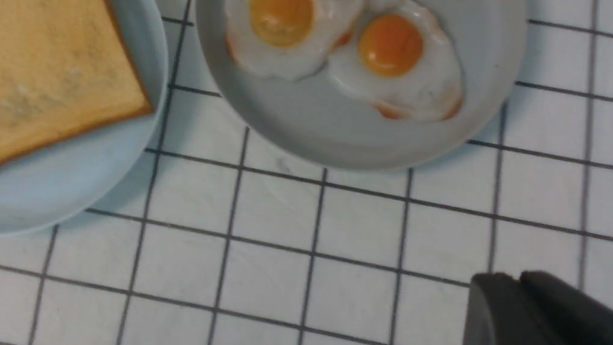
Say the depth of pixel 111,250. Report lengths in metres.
0.306 m
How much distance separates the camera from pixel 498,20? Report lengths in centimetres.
32.3 cm
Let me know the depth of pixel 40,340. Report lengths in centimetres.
29.8 cm
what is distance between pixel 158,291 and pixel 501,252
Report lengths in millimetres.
190 mm
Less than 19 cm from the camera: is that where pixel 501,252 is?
No
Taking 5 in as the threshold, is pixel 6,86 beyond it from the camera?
Yes
